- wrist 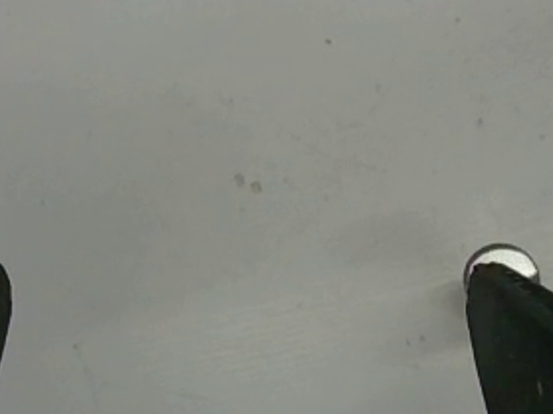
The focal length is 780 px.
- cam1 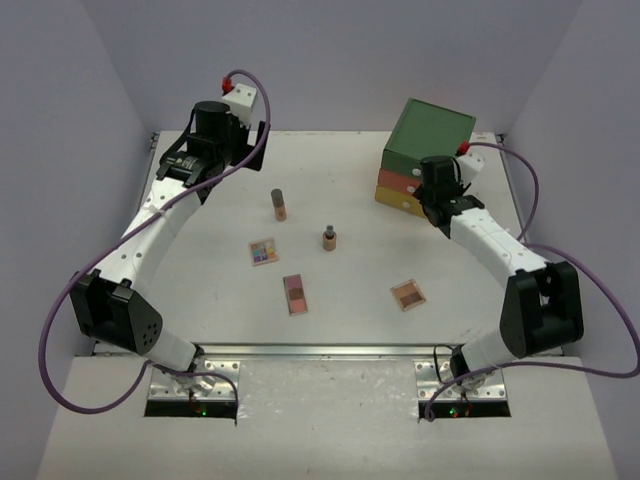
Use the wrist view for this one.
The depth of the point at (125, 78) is 487mm.
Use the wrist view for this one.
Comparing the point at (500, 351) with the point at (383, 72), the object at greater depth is the point at (383, 72).
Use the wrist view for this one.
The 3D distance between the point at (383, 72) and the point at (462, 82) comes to 46mm.
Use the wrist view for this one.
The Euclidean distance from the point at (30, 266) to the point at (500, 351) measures 392mm.
